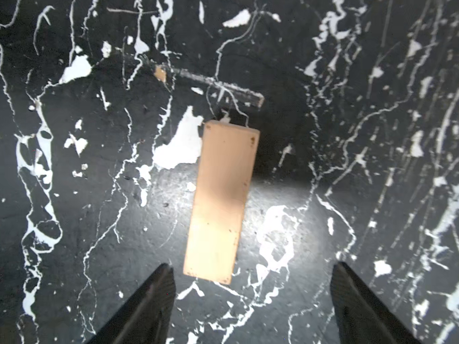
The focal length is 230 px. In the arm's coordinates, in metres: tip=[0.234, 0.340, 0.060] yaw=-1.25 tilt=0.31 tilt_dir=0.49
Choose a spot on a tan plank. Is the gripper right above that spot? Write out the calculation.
Tan plank: pixel (230, 142)
Going straight down, the gripper lands at: (259, 216)
Error right in the picture: about -0.015 m
Error up in the picture: about 0.046 m
Picture right, in the arm's axes = (cos(yaw), sin(yaw)) = (cos(-1.25), sin(-1.25)) = (0.315, -0.949)
Picture up, in the arm's axes = (-sin(yaw), cos(yaw)) = (0.949, 0.315)
Move = error right * picture right + error up * picture up = -0.015 * (0.315, -0.949) + 0.046 * (0.949, 0.315) = (0.039, 0.029) m
New position = tip + move = (0.234, 0.340) + (0.039, 0.029) = (0.273, 0.369) m
Distance to move = sqrt(0.039^2 + 0.029^2) = 0.049 m
Lined up (within 0.02 m)? 0.049 >= 0.02, so no
